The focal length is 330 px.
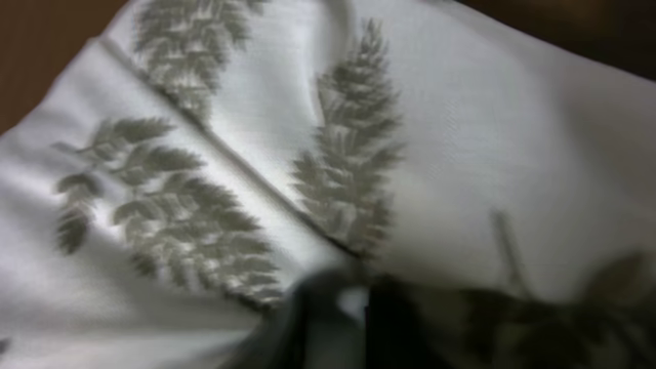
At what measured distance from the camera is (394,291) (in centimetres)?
9.1

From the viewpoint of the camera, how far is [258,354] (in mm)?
59

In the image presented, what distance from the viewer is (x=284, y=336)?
66mm

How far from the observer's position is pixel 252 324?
0.10 meters

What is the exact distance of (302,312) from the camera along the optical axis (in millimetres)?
90

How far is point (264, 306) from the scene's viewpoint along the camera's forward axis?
0.10 meters

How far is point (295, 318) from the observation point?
0.08 m

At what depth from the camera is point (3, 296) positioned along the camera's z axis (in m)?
0.12
